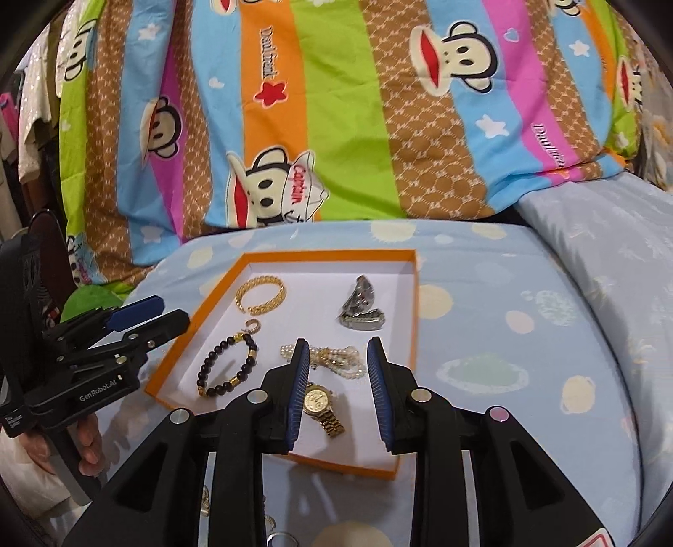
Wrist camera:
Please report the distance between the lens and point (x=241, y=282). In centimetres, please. roughly 30 cm
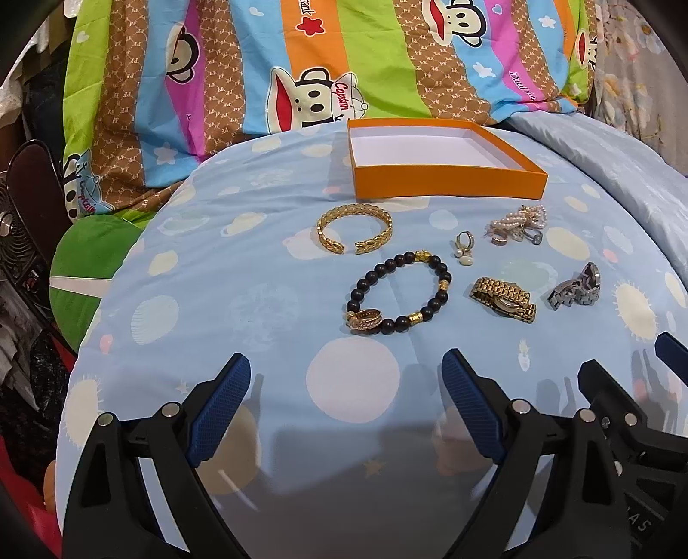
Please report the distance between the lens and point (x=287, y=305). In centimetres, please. roughly 16 cm
